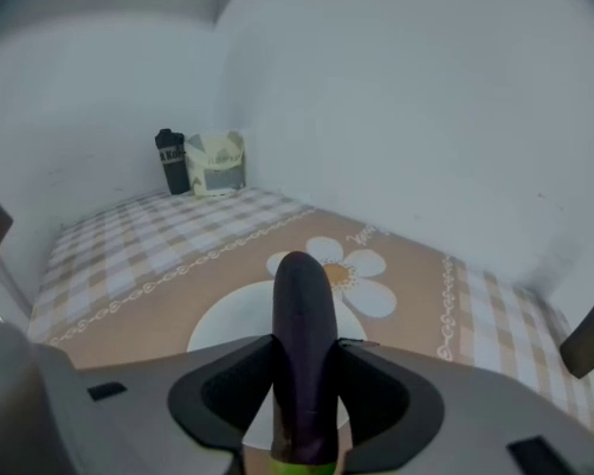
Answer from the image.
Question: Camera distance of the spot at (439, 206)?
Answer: ~286 millimeters

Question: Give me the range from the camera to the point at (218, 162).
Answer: ~490 millimeters

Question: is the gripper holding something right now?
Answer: yes, it is

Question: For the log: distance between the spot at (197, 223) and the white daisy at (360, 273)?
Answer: ~343 millimeters

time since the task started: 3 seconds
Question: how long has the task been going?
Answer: 3 seconds

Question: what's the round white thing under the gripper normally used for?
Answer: it looks like a plate, which is normally used for serving food.

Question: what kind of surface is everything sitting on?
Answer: a table with a brown and white checked cover

